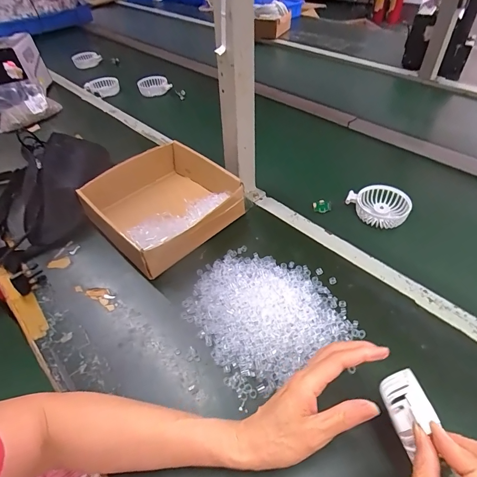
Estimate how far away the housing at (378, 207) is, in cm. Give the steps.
Edges: (346, 196), (409, 214)
Real span ≈ 11.8 cm
Apparent span = √((409 - 346)² + (214 - 196)²) = 66 px
Focal length ≈ 340 px
Distance from the camera = focal length × real span / apparent span = 340 × 11.8 / 66 = 60.8 cm
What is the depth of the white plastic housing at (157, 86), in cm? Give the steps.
Edges: (138, 89), (172, 84)
Real span ≈ 10.7 cm
Apparent span = √((172 - 138)² + (89 - 84)²) = 34 px
Distance from the camera = focal length × real span / apparent span = 340 × 10.7 / 34 = 107.0 cm
